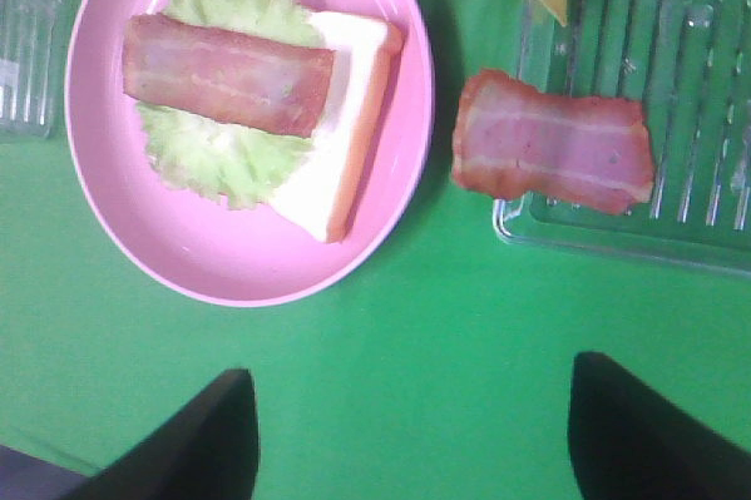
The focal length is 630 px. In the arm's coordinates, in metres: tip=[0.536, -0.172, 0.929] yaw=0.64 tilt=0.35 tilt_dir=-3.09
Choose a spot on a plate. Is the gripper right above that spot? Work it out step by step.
Plate: pixel (221, 256)
Going straight down, the gripper lands at: (521, 259)
Error right in the image: about -0.162 m
Error up in the image: about -0.008 m
Image right, in the arm's axes = (cos(yaw), sin(yaw)) = (cos(0.64), sin(0.64)) = (0.802, 0.597)
Image up, in the arm's axes = (-sin(yaw), cos(yaw)) = (-0.597, 0.802)
Move = error right * image right + error up * image up = -0.162 * (0.802, 0.597) + (-0.008) * (-0.597, 0.802) = (-0.125, -0.103) m
New position = tip + move = (0.536, -0.172) + (-0.125, -0.103) = (0.411, -0.275) m
Length of the move = sqrt((-0.125)^2 + (-0.103)^2) = 0.162 m
Lined up (within 0.02 m)? 0.162 >= 0.02, so no
